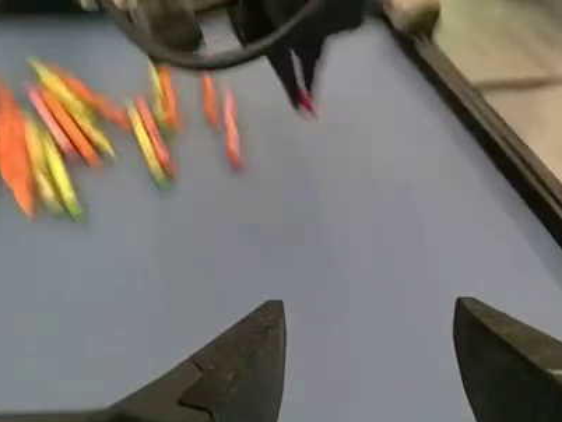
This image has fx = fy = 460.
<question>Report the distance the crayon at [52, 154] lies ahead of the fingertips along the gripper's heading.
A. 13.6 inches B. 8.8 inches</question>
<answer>B</answer>
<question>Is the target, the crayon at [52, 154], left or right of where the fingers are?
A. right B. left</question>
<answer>B</answer>
